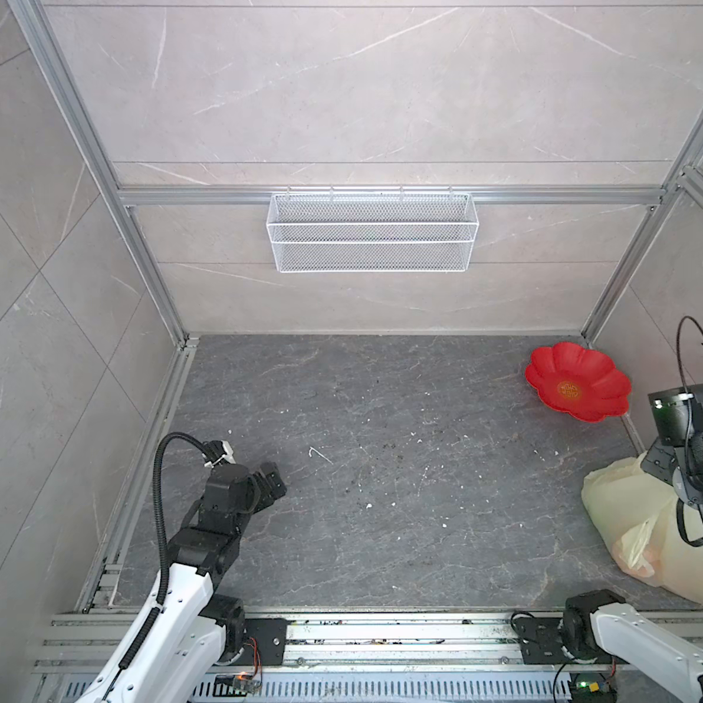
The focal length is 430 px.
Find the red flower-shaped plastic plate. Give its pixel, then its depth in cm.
(582, 383), 112.4 cm
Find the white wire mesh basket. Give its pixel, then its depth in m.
(438, 237), 0.898 m
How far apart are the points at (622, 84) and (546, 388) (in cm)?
64.9
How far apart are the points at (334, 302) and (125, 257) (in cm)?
51.1
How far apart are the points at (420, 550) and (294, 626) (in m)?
0.27
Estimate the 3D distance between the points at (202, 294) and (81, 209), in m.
0.36
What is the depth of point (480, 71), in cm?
76.2
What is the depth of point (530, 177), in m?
0.92
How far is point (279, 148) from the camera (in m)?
0.87
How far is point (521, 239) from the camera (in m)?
1.03
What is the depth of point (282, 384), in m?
1.12
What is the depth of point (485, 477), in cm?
96.0
